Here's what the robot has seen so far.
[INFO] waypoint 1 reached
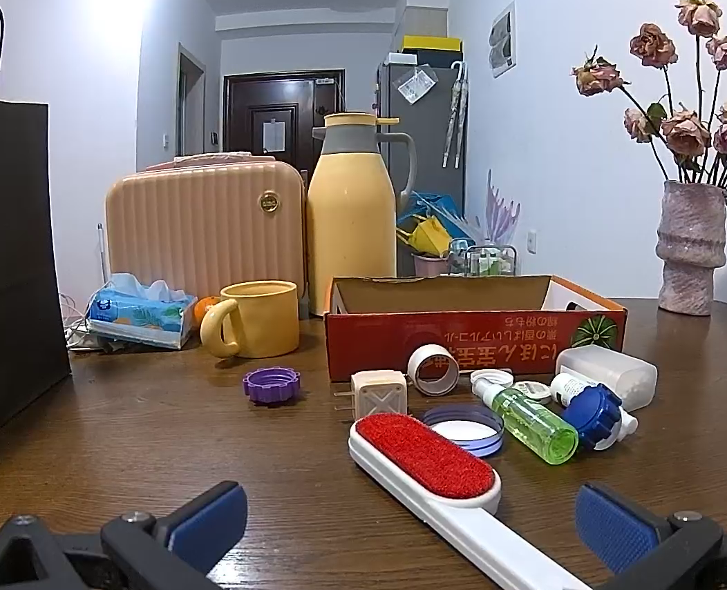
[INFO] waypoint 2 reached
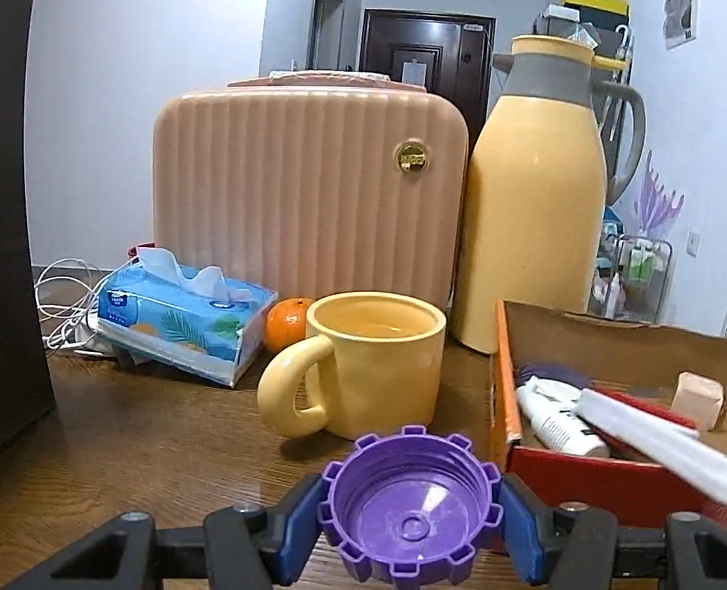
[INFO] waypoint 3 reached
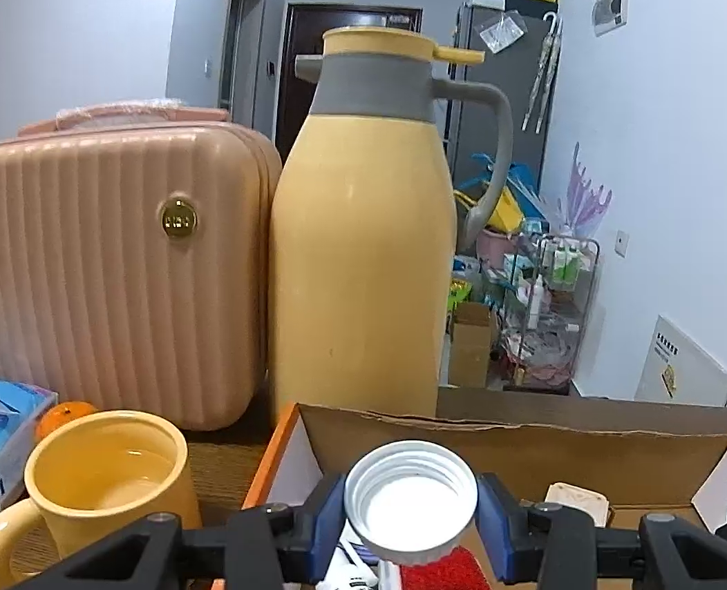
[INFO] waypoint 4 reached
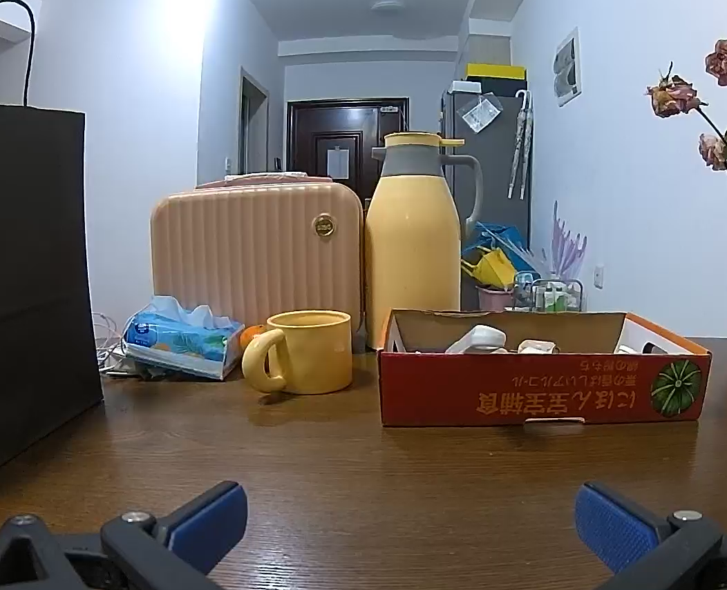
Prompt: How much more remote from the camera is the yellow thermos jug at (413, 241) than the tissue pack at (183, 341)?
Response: 10.3 cm

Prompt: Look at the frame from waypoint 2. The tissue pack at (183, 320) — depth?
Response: 38.3 cm

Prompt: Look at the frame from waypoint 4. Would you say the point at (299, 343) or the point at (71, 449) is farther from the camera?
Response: the point at (299, 343)

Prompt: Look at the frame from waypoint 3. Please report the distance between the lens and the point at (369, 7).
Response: 405.9 cm

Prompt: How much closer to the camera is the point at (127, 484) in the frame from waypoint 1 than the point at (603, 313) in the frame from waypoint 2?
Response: 164.9 cm

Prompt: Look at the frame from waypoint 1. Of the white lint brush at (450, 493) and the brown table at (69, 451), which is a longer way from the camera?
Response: the brown table

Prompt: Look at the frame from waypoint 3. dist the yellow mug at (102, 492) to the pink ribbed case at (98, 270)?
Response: 15.5 cm

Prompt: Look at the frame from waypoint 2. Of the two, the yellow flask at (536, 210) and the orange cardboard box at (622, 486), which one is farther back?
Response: the yellow flask

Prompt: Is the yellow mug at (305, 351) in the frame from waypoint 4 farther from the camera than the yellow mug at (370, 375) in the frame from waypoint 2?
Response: yes

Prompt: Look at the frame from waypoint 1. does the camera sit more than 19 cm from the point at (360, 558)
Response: yes

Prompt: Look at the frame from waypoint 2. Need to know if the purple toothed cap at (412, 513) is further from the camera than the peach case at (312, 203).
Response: no

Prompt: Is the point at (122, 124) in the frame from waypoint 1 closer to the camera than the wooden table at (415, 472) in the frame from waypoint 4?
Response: no

